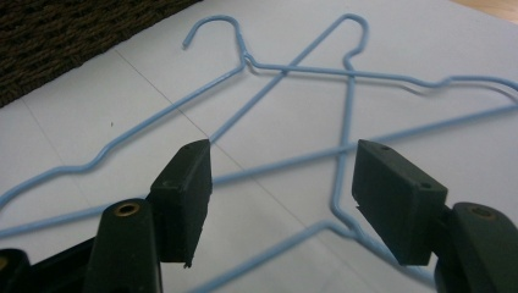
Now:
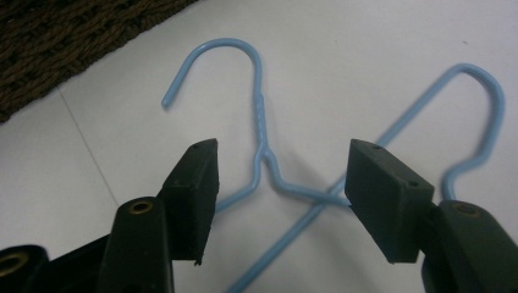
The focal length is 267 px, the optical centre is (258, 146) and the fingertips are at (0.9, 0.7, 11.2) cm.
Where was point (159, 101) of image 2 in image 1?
[180, 47]
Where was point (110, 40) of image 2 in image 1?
[147, 19]
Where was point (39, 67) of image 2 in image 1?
[107, 29]
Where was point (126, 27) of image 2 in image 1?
[156, 13]
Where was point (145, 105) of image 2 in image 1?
[171, 49]
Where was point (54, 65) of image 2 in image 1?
[116, 29]
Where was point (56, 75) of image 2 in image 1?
[115, 37]
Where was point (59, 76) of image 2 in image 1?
[116, 38]
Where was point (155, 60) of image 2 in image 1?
[174, 30]
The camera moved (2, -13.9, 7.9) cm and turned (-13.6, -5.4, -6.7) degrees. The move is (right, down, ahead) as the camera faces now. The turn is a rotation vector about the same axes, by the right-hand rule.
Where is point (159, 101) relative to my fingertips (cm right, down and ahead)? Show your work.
Match in image 1: (180, 47)
Lens distortion: small
With the camera's turn undone = (180, 47) rotated by (13.6, 5.4, 6.7) degrees = (216, -39)
Shift in y = -39 − 101 = -140 px
Pixels from centre = -39 − 146 = -185 px
Depth = (focal length × move down − pixels from centre × move ahead) ÷ shift = (267 × (-13.9) − (-185) × 7.9) ÷ (-140) = (-3711.3 − (-1461.5)) ÷ (-140) = -2249.8 ÷ (-140) = 16.1 cm
Right of the camera = (x − centre x) × depth ÷ focal length = (159 − 258) × 16.1 ÷ 267 = -6.0 cm
Down from the camera = (y − centre y) × depth ÷ focal length = (101 − 146) × 16.1 ÷ 267 = -2.7 cm
From the fingertips = (right, down, depth) − fingertips = (-6.0, -2.7, 16.1) − (0.9, 0.7, 11.2) = (-6.9, -3.4, 4.9) cm
Between the fingers? no
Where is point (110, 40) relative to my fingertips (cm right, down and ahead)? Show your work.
Match in image 1: (147, 19)
Lens distortion: small
With the camera's turn undone = (147, 19) rotated by (13.6, 5.4, 6.7) degrees = (181, -77)
Shift in y = -77 − 40 = -117 px
Pixels from centre = -77 − 146 = -223 px
Depth = (focal length × move down − pixels from centre × move ahead) ÷ shift = (267 × (-13.9) − (-223) × 7.9) ÷ (-117) = (-3711.3 − (-1761.7)) ÷ (-117) = -1949.6 ÷ (-117) = 16.7 cm
Right of the camera ≈ -9.4 cm
Down from the camera ≈ -6.7 cm
From the fingertips = (right, down, depth) − fingertips = (-9.4, -6.7, 16.7) − (0.9, 0.7, 11.2) = (-10.3, -7.4, 5.5) cm
Between the fingers? no
